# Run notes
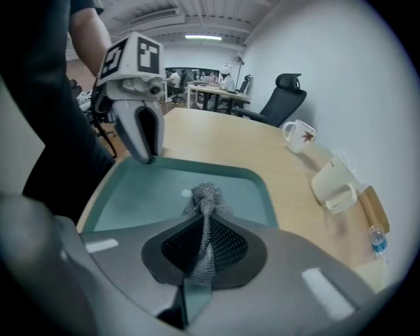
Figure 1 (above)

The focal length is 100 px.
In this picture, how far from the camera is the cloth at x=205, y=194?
around 11.8cm
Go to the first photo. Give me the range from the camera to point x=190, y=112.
around 37.0cm
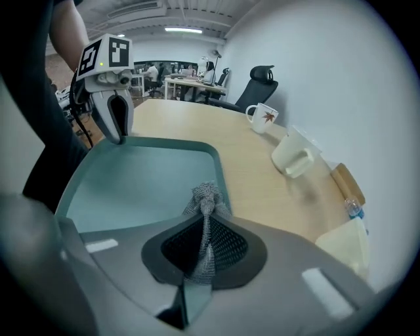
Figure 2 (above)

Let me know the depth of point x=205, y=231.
around 9.7cm
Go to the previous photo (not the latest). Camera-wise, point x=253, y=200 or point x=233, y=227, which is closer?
point x=233, y=227
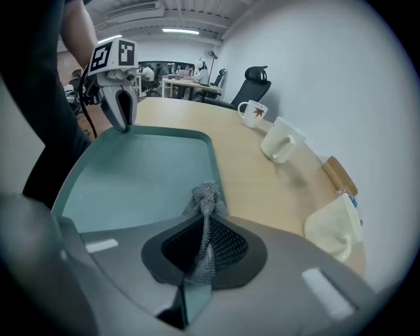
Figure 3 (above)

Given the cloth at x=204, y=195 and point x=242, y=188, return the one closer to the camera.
the cloth at x=204, y=195
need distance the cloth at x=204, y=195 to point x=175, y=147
around 11.6cm
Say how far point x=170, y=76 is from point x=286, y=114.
around 210.4cm
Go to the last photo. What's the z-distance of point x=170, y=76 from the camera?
around 147.9cm
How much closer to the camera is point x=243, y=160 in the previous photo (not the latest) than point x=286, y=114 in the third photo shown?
47.0cm
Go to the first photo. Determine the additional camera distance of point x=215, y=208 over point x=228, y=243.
around 4.2cm
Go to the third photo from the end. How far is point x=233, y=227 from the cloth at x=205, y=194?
around 5.5cm
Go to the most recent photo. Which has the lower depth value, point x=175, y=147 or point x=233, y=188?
point x=233, y=188
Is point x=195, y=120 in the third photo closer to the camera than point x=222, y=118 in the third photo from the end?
yes
